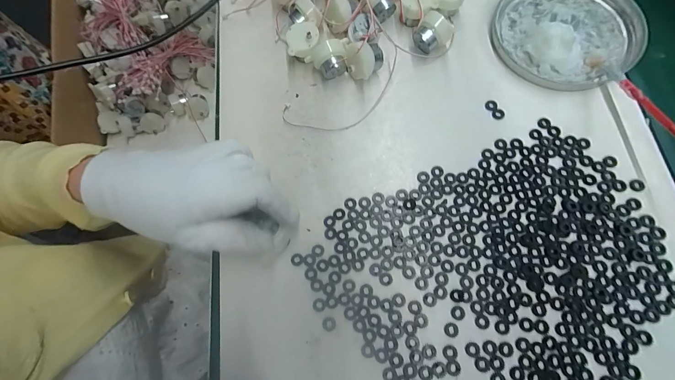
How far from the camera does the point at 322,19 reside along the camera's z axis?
0.302m

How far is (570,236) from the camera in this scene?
24.6cm

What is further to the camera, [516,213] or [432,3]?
[432,3]

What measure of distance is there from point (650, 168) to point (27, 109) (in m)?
0.675

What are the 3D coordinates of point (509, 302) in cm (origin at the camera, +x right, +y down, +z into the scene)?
(13.2, 8.6, 23.5)

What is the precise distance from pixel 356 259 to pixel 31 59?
1.592 feet

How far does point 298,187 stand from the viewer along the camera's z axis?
27.6cm

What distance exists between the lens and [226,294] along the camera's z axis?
9.74 inches

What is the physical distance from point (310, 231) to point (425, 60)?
0.202 m

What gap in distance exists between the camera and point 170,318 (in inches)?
13.08

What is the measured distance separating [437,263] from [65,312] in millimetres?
267

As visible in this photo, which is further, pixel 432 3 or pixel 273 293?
pixel 432 3

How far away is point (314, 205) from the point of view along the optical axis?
0.270 meters

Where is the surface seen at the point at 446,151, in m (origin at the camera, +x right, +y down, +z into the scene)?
(0.098, -0.034, 0.277)

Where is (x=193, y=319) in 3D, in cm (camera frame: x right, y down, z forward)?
(-16.1, 14.5, 34.4)

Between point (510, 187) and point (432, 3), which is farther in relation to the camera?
point (432, 3)

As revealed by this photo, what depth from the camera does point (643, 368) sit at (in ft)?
0.704

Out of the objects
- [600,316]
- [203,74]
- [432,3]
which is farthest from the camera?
[203,74]

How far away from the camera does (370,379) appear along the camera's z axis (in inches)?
8.96

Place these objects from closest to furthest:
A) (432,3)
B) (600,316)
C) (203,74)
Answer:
(600,316) < (432,3) < (203,74)

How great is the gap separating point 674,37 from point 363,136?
1.170m

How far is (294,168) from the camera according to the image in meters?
0.282

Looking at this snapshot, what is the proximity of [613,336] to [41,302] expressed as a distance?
39.2cm
